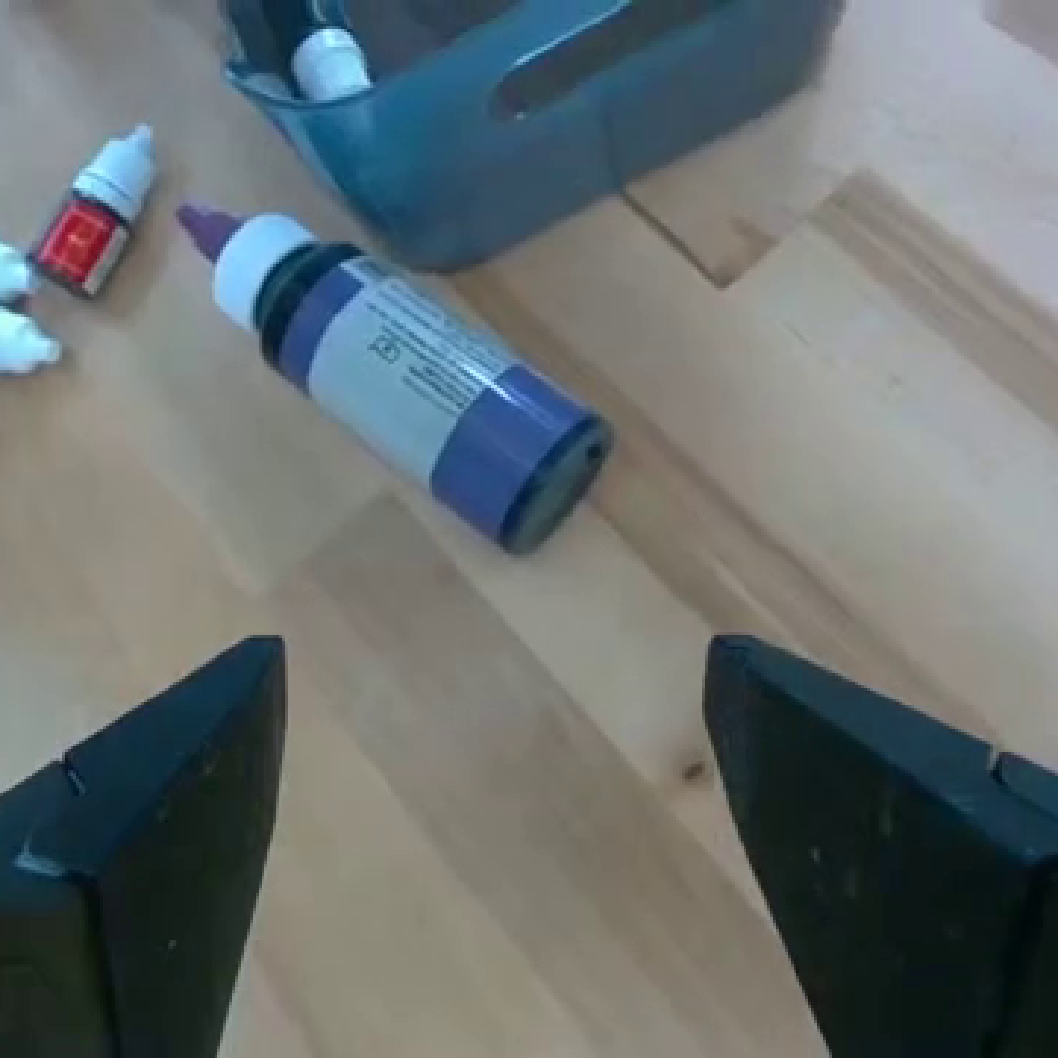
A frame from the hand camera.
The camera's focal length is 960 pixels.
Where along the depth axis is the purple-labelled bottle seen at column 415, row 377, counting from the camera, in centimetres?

19.9

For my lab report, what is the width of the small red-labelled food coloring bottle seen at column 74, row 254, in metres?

0.018

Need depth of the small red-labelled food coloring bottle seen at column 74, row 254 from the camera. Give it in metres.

0.251

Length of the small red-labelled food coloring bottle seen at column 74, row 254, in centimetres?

5.0

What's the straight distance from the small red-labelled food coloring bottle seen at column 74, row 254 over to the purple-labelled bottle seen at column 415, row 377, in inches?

4.4

